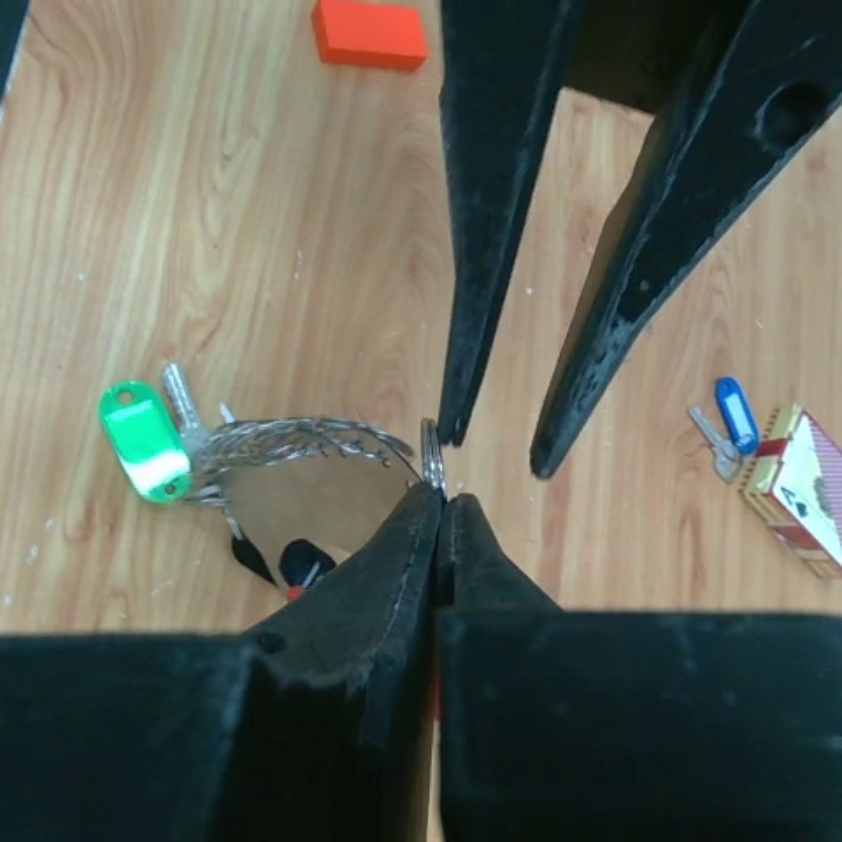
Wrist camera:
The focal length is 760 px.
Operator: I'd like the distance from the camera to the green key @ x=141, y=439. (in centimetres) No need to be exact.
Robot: Around 27 cm
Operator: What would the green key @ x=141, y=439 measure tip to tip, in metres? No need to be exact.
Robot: Around 0.05 m
